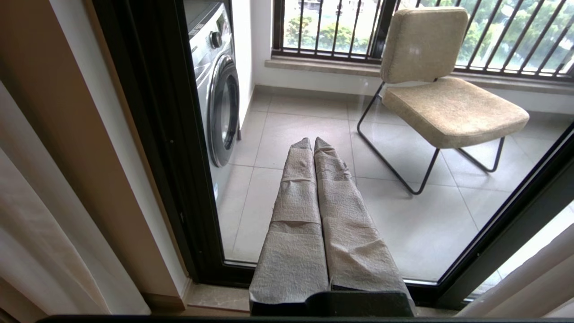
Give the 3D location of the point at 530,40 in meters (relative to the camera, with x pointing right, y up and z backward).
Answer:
(1.652, 0.923, -2.023)

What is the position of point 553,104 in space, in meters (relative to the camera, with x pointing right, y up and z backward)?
(1.982, 0.517, -2.219)

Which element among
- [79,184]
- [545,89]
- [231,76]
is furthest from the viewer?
[545,89]

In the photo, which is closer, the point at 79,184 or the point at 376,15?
the point at 79,184

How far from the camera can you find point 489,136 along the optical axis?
148.4 cm

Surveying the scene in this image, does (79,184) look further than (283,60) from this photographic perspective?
No

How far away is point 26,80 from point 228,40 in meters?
0.908

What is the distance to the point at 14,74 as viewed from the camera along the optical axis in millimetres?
478

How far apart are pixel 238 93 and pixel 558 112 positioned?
8.039 feet

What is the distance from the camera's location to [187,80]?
0.626m

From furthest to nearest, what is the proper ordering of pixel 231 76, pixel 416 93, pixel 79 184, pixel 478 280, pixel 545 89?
pixel 545 89
pixel 416 93
pixel 231 76
pixel 478 280
pixel 79 184

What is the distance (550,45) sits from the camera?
2045 mm

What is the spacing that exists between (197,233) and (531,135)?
2.378 meters

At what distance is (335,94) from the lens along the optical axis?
2.291m

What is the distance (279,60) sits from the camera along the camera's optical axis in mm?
2171

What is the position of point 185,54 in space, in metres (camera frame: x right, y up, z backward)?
(-0.218, 0.242, -0.593)

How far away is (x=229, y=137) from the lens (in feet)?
4.741

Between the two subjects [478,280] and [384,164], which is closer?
[478,280]

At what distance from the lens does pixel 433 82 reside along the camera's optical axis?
184.2 centimetres

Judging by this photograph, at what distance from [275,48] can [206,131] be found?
4.524ft

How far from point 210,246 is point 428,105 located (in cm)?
133.0

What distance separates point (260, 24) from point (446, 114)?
52.14 inches

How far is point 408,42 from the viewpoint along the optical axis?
1615mm
